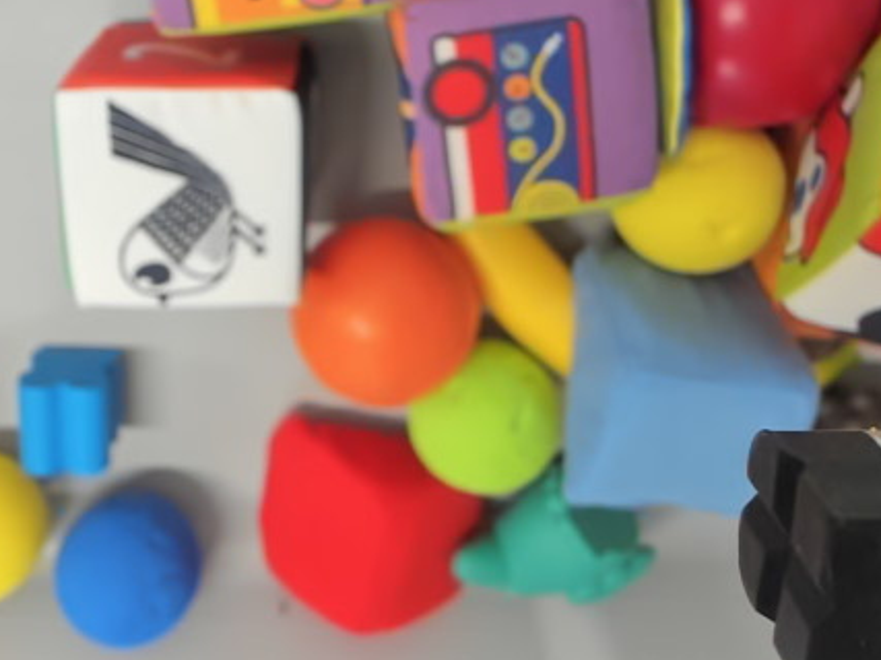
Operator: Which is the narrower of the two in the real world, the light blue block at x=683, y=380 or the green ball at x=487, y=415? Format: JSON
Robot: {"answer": "green ball"}
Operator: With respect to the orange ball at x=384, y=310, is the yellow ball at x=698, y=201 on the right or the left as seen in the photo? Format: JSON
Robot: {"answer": "right"}
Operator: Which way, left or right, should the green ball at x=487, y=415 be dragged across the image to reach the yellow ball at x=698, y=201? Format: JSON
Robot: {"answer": "right"}
